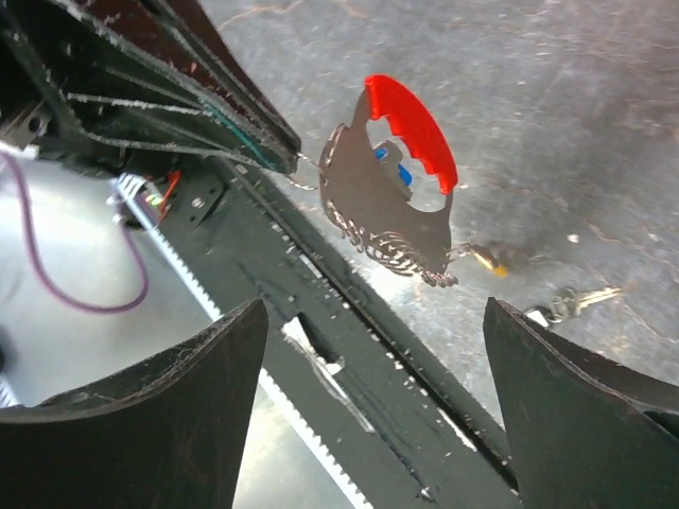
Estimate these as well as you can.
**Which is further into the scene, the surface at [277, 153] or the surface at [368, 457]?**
the surface at [368, 457]

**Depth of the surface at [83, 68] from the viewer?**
16.2 cm

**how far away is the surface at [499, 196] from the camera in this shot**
37.2 cm

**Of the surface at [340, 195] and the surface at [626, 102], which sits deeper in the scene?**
the surface at [626, 102]

